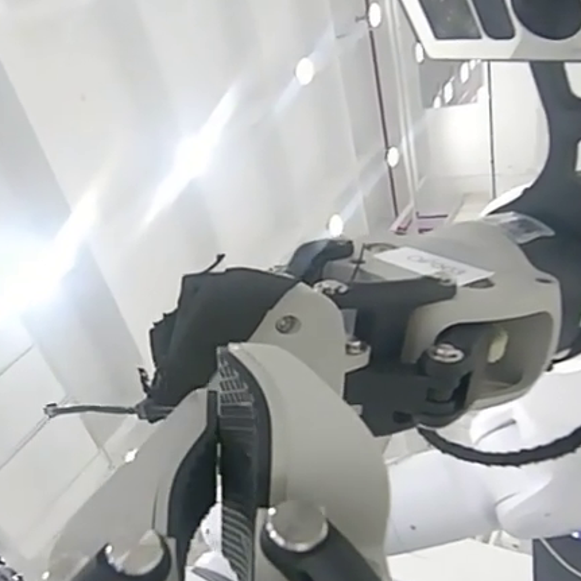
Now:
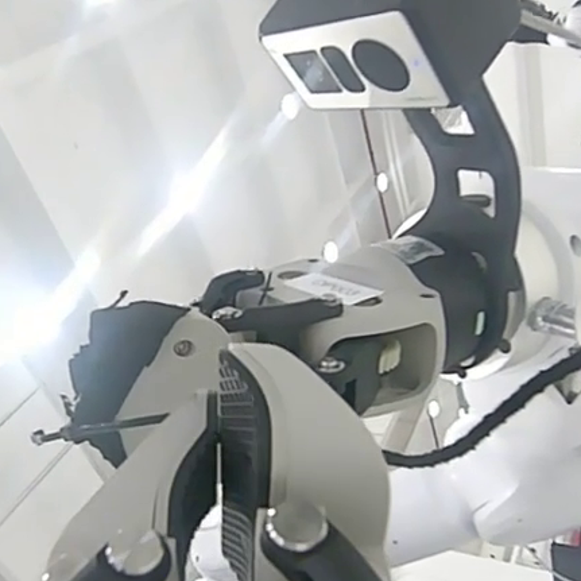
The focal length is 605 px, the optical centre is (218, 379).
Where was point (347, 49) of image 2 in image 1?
out of view
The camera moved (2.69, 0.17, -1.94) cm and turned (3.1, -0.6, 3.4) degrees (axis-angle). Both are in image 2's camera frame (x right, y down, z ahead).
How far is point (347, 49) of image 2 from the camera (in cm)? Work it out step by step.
Match in image 1: out of view, so can't triangulate
Estimated depth ≈ 16.6 cm
